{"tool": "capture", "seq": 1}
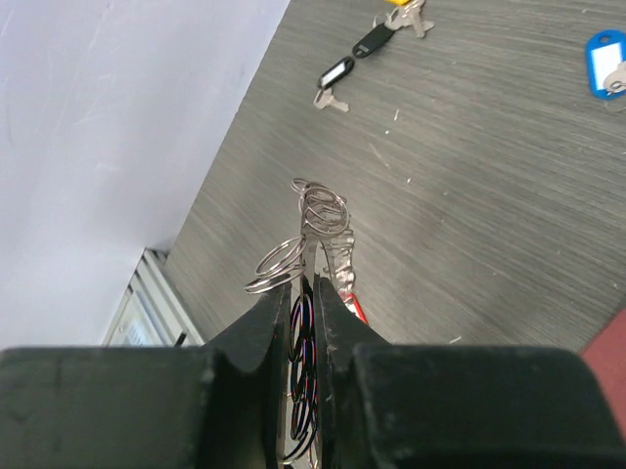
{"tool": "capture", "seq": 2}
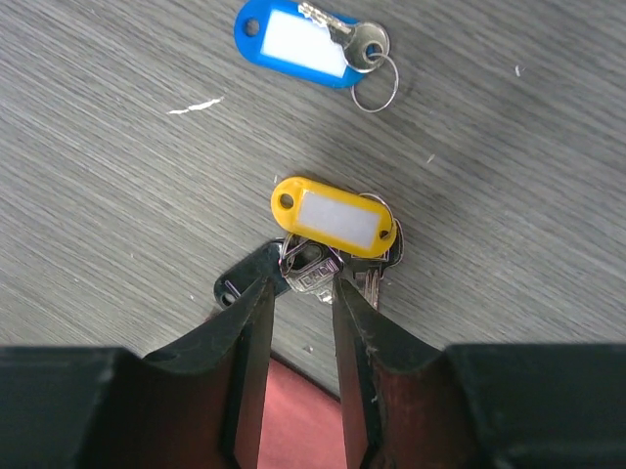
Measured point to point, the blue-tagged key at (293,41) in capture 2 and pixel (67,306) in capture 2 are 18.4 cm apart.
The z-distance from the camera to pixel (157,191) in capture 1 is 58.6 cm.
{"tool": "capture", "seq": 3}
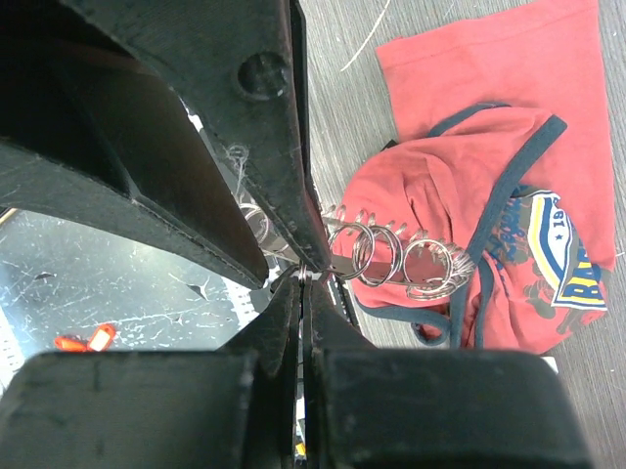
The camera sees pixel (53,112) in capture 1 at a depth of 45.3 cm.
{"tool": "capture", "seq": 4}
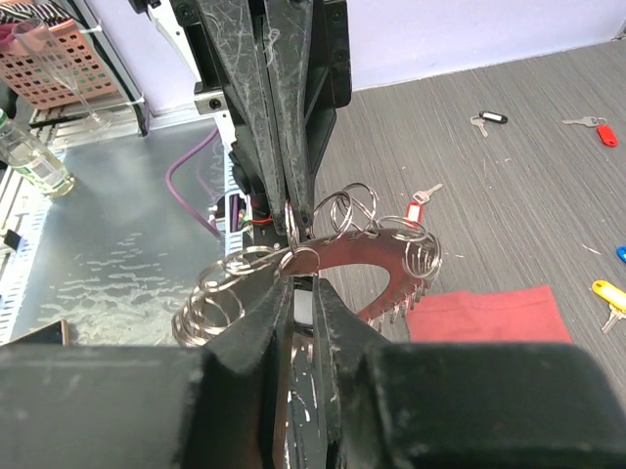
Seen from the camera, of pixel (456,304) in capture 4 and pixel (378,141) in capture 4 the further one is pixel (378,141) in capture 4.
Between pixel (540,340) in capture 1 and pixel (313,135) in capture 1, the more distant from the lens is pixel (313,135) in capture 1.
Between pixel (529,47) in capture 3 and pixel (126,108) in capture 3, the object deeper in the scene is pixel (529,47) in capture 3.
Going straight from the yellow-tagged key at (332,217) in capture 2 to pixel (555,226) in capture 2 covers 7.6 cm.
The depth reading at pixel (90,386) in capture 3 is 3.3 cm.
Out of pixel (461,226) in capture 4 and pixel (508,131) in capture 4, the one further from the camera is pixel (508,131) in capture 4.
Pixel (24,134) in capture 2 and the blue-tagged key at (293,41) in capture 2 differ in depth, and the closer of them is the blue-tagged key at (293,41) in capture 2.
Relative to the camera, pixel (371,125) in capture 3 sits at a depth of 39.3 cm.
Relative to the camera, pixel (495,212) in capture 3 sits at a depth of 33.5 cm.
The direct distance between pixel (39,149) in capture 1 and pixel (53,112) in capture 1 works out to 4.8 cm.
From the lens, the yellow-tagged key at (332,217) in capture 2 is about 14.1 cm away.
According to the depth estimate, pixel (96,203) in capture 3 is 7.3 cm from the camera.
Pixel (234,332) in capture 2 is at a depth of 8.9 cm.
